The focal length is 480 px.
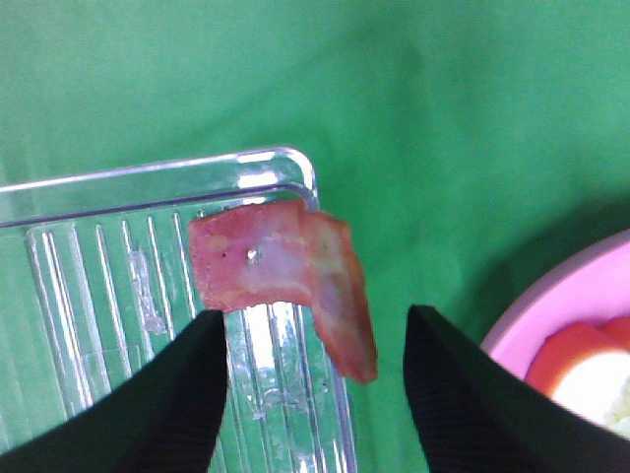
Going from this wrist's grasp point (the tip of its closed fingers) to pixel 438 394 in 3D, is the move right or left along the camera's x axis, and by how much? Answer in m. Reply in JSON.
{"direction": "right", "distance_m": 0.024}

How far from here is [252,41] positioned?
0.193 m

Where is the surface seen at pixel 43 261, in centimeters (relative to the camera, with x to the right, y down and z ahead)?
(-11.5, 2.0, 20.9)

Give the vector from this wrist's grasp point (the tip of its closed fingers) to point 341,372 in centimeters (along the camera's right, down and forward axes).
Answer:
(0.8, 1.3, 1.7)

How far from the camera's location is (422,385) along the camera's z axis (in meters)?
0.105

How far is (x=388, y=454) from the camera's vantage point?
0.718 feet

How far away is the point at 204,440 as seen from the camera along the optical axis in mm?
99

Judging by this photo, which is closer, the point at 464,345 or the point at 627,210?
the point at 464,345

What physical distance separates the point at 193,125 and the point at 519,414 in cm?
16.2

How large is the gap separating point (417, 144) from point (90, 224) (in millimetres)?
140

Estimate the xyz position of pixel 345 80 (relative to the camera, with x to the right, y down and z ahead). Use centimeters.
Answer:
(1.3, -5.4, 19.4)

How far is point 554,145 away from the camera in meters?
0.196

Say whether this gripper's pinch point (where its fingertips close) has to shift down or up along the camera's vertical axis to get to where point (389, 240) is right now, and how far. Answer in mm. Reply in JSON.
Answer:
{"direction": "up", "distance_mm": 21}

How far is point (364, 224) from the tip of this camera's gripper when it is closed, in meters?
0.089

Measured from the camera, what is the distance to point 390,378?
8.38 inches

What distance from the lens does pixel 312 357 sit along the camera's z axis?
0.692 feet

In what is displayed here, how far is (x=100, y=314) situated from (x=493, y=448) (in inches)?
7.28

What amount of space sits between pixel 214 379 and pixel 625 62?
19.1 centimetres

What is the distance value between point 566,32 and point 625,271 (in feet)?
0.314

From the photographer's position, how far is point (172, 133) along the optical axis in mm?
199

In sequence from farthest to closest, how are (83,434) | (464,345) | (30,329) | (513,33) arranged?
(30,329), (513,33), (464,345), (83,434)

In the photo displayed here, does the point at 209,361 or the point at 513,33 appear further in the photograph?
the point at 513,33

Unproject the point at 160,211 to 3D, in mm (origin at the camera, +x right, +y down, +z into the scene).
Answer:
(-64, -2, 204)

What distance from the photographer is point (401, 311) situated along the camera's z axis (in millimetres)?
208

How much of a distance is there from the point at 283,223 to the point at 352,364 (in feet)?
0.265

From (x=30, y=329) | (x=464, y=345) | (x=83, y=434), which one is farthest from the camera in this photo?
(x=30, y=329)

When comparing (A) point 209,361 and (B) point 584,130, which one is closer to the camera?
(A) point 209,361
